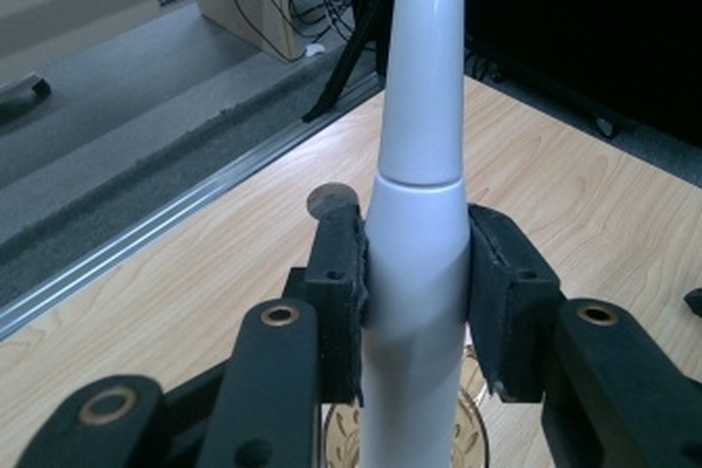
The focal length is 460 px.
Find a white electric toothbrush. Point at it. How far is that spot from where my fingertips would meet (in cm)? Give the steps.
Where the fingertips would meet: pixel (404, 247), depth ≈ 11.4 cm
White electric toothbrush: pixel (416, 220), depth ≈ 8.7 cm
Ahead = object depth - fingertip depth = 8.7 - 11.4 = -2.7 cm
Right of the fingertips ≈ 0.0 cm
Down from the fingertips ≈ -0.7 cm
Total distance = sqrt(ahead^2 + right^2 + down^2) = sqrt((-2.7)^2 + 0.0^2 + (-0.7)^2) = 2.8 cm
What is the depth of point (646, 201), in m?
0.420
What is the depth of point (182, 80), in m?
1.576
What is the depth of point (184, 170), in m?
1.335
